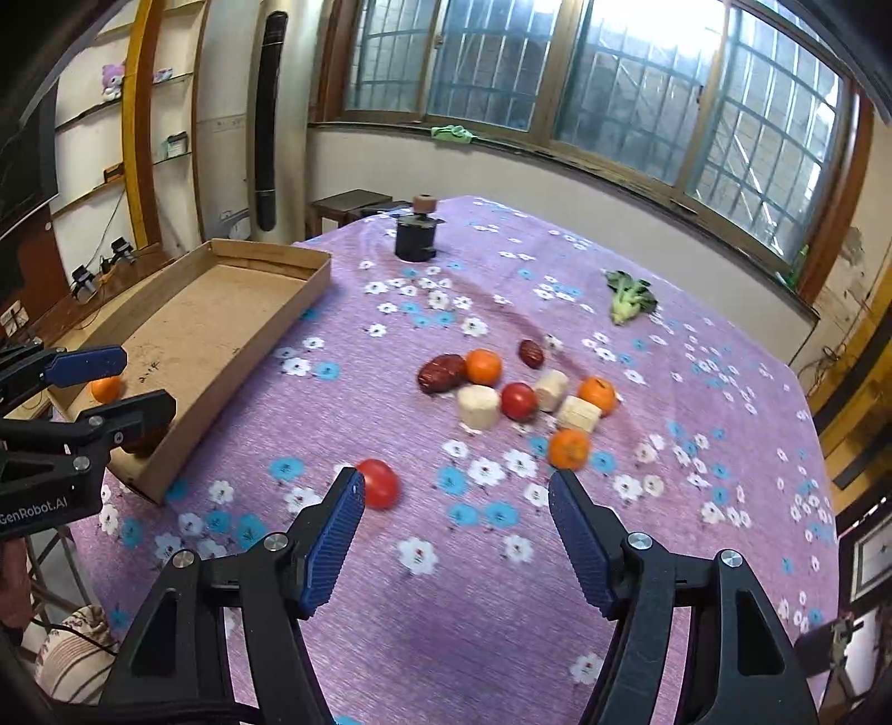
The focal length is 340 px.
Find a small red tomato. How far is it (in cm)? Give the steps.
Location: (382, 484)
Endpoints: (372, 459), (386, 508)
Span in pixels = sqrt((386 - 372)**2 + (508 - 459)**2) = 51 px
Physical span ~ 3.2 cm
Distance = focal length * physical span / span in pixels = 340 * 3.2 / 51 = 21.3 cm
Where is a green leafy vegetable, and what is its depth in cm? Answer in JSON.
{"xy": [633, 298], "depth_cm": 45.4}
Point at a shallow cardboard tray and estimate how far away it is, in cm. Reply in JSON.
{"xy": [193, 333], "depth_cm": 26.9}
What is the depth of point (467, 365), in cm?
29.5
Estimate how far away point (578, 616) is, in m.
0.17
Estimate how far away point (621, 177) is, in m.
1.07
